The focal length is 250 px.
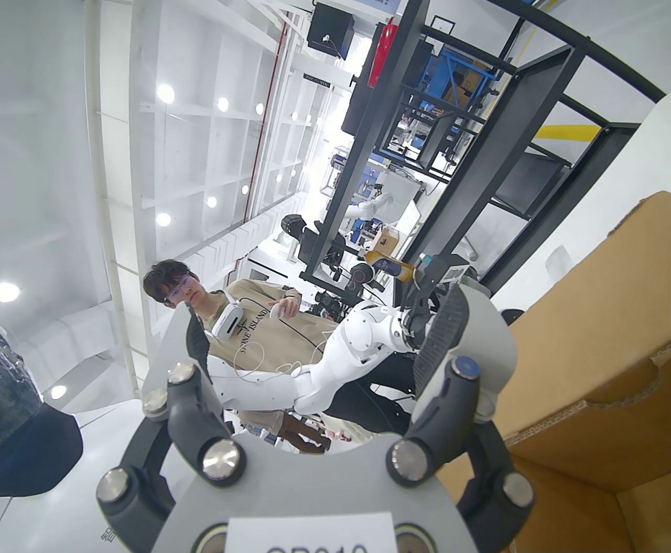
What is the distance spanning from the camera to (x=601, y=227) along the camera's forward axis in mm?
383

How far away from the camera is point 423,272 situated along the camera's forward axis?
38.4 centimetres

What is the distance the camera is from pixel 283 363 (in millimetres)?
925

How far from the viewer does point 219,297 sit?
3.573 feet

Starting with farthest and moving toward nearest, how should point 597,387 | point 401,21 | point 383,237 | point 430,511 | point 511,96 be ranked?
1. point 383,237
2. point 511,96
3. point 401,21
4. point 597,387
5. point 430,511

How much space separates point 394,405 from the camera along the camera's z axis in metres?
0.956

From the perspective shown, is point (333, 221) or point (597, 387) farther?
point (333, 221)

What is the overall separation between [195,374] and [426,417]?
67 mm

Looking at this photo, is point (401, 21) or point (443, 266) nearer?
point (443, 266)

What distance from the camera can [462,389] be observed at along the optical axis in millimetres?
66

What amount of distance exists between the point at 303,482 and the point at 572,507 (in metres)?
0.294

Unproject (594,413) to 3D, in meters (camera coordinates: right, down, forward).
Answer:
(0.190, 0.106, 0.166)

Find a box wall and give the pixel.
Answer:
(587, 339)

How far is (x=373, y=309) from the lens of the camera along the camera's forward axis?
473 mm

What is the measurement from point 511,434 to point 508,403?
3.2cm

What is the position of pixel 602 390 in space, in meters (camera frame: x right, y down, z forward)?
(0.188, 0.087, 0.160)

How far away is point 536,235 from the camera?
0.893 metres

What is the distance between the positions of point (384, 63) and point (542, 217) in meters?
0.772
